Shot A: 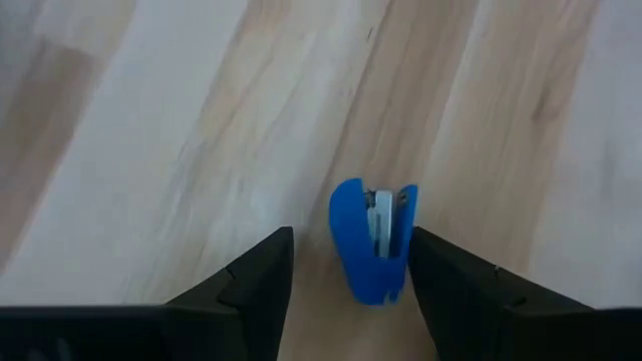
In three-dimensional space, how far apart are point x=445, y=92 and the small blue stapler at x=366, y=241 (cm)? 6.7
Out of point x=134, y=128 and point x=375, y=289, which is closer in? point x=375, y=289
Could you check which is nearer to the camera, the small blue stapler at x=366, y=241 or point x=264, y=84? small blue stapler at x=366, y=241
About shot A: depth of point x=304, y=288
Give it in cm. 11.4
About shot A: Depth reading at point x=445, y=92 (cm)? 12.4
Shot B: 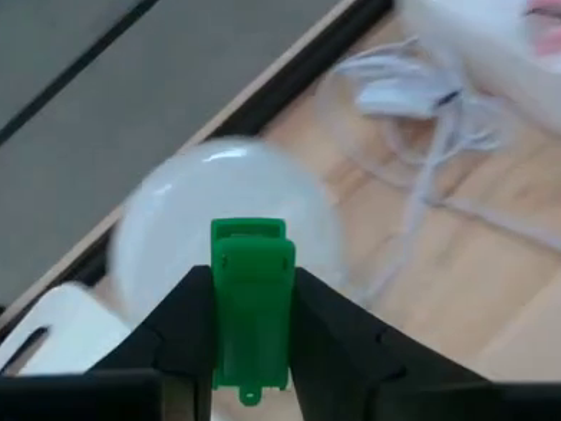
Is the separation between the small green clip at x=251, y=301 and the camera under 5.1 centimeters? No.
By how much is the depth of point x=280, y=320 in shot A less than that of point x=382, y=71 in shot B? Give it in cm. 27.8
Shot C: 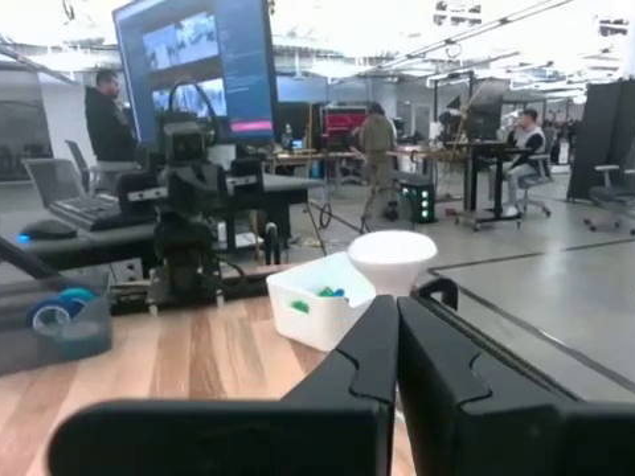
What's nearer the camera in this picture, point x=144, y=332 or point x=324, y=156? point x=144, y=332
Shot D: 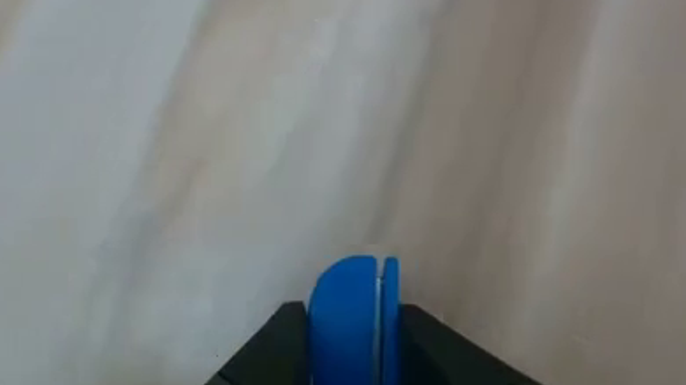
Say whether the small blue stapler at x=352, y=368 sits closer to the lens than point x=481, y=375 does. No.
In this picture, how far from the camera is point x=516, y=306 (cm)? 11.9
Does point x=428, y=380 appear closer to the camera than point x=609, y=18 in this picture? Yes.
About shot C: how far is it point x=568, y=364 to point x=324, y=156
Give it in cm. 362.9
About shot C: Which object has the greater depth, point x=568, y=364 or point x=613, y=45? point x=613, y=45
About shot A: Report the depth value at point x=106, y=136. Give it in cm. 12.3
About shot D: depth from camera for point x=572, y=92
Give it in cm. 13.1
